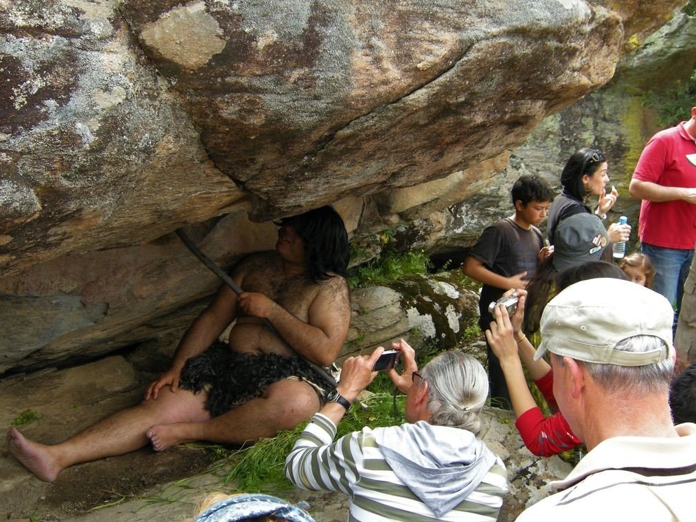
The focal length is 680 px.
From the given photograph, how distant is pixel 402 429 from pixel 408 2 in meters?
1.79

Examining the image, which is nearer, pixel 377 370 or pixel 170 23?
pixel 170 23

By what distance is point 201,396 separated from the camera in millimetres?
4495

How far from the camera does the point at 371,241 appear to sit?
250 inches

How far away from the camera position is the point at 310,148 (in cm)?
311

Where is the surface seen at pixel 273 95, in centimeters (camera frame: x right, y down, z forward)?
(-30, -67, 277)

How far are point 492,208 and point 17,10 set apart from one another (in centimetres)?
619

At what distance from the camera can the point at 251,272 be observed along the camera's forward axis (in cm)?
465

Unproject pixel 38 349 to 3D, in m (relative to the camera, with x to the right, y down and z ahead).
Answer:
(-1.88, 0.54, 4.15)

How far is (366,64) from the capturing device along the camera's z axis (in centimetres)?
287

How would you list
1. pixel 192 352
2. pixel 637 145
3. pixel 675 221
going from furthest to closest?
pixel 637 145 → pixel 675 221 → pixel 192 352

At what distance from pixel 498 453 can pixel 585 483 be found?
7.42 feet

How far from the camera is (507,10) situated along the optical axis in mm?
3098

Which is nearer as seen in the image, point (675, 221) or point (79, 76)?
point (79, 76)

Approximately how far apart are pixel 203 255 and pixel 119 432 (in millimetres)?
1198

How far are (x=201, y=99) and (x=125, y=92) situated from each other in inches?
11.8

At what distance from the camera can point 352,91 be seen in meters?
2.88

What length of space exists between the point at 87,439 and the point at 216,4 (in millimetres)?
2767

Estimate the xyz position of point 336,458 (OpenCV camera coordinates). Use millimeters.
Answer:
(-48, 792, 2728)

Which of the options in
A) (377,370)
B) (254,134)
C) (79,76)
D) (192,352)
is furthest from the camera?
(192,352)

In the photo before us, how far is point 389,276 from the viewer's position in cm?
652

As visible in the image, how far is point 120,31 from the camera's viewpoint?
2527mm

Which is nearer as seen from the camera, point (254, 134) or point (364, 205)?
point (254, 134)
